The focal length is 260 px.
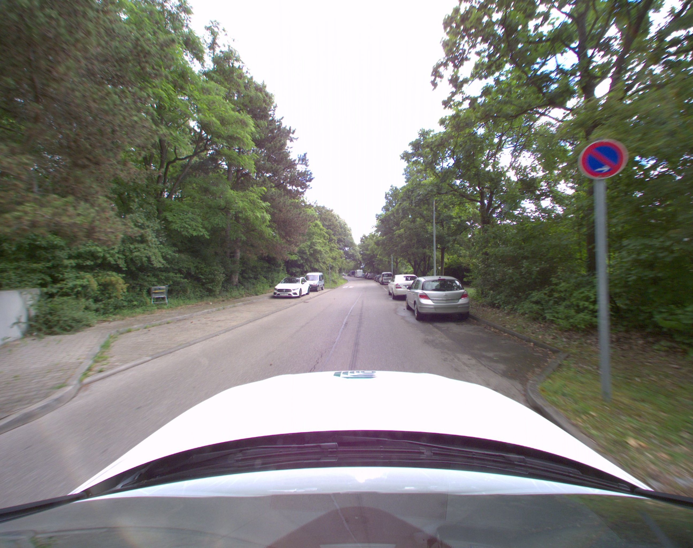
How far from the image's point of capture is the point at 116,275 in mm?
8819

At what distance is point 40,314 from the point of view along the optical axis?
6.76 meters

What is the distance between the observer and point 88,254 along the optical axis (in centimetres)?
857

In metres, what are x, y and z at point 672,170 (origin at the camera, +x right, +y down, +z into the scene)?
(4.50, -1.41, 3.63)

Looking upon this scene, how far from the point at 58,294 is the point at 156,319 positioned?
8.56ft

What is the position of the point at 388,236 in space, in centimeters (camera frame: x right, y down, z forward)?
(406, -384, 2835)

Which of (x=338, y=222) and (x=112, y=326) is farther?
(x=338, y=222)

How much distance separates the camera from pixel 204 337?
21.1 feet

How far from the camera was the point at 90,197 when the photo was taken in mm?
5662

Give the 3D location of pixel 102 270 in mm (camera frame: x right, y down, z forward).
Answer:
(-8490, -83, 8835)

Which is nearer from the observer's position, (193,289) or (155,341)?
(155,341)

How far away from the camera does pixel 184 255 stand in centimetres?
1385

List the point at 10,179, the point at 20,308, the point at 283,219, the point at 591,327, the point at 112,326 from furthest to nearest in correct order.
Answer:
the point at 283,219, the point at 112,326, the point at 20,308, the point at 591,327, the point at 10,179

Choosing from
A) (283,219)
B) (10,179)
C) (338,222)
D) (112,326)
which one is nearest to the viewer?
(10,179)

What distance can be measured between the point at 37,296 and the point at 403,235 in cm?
1861

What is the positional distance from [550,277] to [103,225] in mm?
9719

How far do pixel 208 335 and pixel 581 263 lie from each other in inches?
378

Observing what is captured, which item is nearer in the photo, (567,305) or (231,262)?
(567,305)

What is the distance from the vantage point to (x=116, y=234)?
559 centimetres

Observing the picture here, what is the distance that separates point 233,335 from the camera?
6.68 m

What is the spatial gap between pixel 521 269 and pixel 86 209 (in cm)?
961

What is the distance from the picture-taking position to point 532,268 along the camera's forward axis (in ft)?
22.4

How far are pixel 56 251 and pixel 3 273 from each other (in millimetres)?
1144
